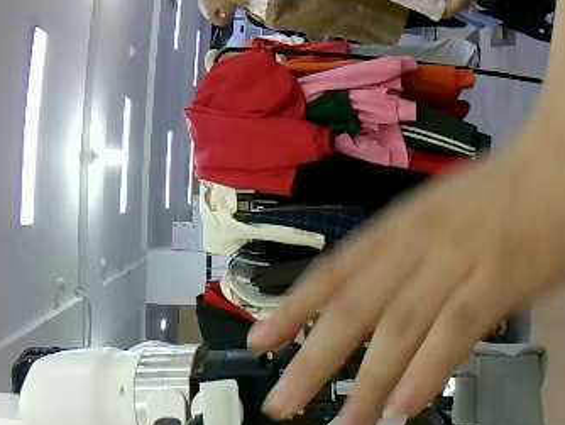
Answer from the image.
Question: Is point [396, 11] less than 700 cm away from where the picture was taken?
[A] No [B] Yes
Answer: B

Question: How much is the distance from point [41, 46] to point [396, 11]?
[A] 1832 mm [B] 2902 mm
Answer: A

